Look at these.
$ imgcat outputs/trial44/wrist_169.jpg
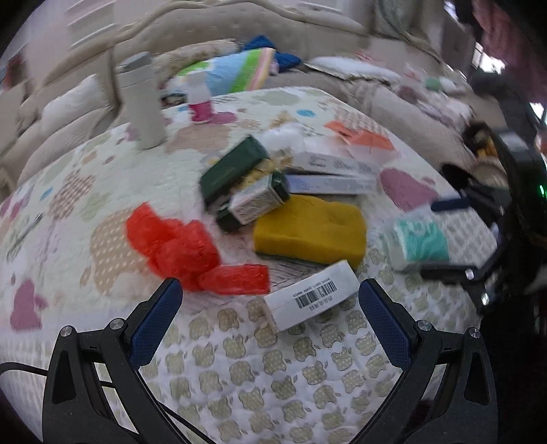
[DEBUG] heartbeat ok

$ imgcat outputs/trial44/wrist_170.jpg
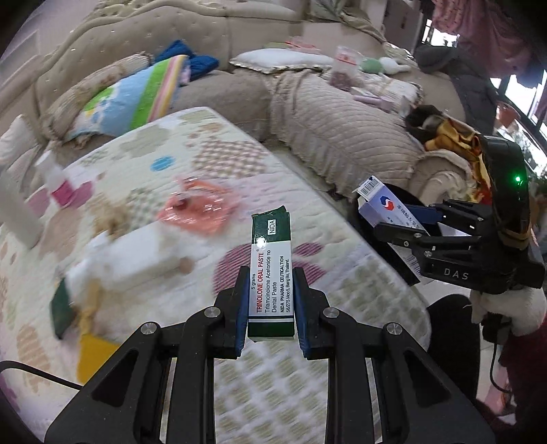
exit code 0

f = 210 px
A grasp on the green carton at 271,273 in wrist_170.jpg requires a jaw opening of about 2.3 cm.
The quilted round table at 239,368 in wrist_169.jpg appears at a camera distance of 12.8 cm.
